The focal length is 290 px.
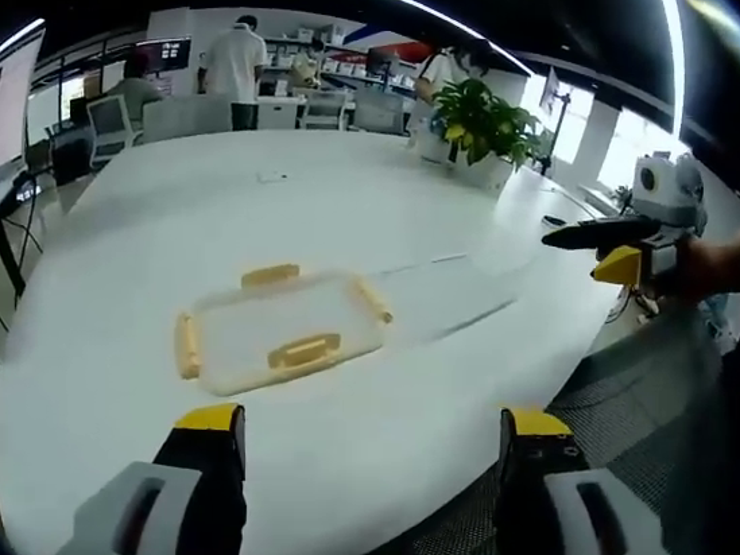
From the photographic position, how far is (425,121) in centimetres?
92.8

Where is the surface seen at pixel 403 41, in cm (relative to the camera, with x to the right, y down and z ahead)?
(70.2, -520.7, 465.3)

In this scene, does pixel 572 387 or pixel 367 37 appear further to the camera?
pixel 367 37

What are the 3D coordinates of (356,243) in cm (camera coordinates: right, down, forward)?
(-1.9, -4.8, 40.1)

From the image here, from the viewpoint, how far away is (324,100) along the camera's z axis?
2901 millimetres

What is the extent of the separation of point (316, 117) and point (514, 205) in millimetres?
3015

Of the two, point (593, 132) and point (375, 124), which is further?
point (593, 132)

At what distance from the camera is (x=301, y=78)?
392.8 cm

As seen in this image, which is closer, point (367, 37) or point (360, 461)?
point (360, 461)

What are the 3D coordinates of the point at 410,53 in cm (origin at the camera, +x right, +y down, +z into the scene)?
(85.5, -494.6, 481.6)

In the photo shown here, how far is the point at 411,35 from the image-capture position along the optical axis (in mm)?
4449

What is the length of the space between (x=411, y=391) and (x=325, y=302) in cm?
12.7

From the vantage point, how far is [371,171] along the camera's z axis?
27.28 inches

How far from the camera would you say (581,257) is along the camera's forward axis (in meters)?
0.571

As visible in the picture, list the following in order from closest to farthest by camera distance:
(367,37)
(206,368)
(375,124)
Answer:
(206,368)
(375,124)
(367,37)

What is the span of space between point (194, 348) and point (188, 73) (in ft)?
12.011

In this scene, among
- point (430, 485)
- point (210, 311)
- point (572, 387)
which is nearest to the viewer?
point (430, 485)

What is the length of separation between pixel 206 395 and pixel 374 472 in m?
0.140

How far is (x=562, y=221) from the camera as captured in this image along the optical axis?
0.750 meters

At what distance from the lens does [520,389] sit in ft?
0.803

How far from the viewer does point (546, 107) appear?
5.346ft

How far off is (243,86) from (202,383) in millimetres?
2748

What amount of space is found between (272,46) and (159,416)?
6708 mm
